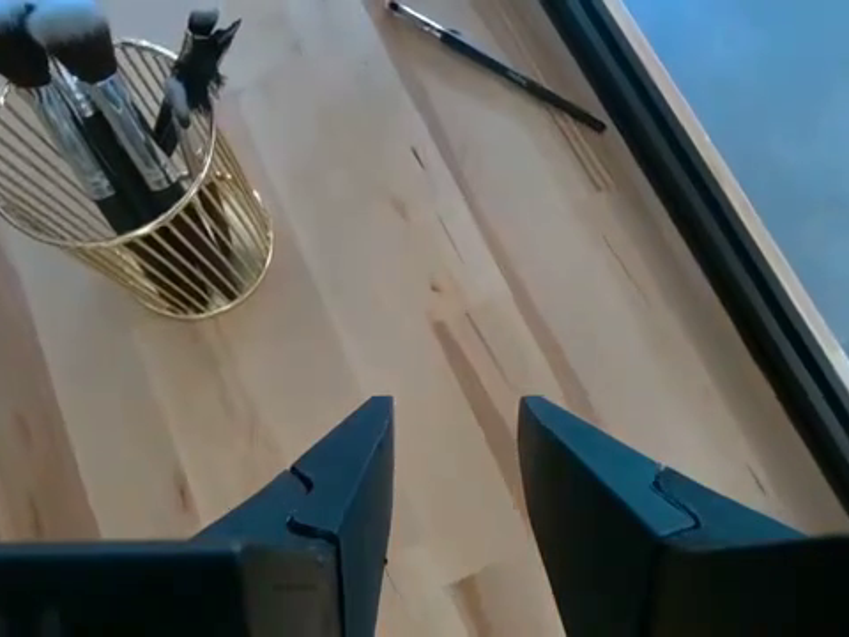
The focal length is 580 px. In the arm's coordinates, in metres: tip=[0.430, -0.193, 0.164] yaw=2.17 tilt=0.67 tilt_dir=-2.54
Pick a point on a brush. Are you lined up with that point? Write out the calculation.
Brush: pixel (87, 43)
Where the gripper would land, going straight down: (431, 469)
Offset right in the image: about -0.115 m
Offset up in the image: about 0.127 m
Image right, in the arm's axes = (cos(yaw), sin(yaw)) = (cos(2.17), sin(2.17)) = (-0.564, 0.826)
Image up, in the arm's axes = (-sin(yaw), cos(yaw)) = (-0.826, -0.564)
Move = offset right * image right + offset up * image up = -0.115 * (-0.564, 0.826) + 0.127 * (-0.826, -0.564) = (-0.040, -0.167) m
Target = tip + move = (0.430, -0.193) + (-0.040, -0.167) = (0.390, -0.360) m
Distance to move = sqrt((-0.040)^2 + (-0.167)^2) = 0.172 m
Lined up (within 0.02 m)? 0.172 >= 0.02, so no
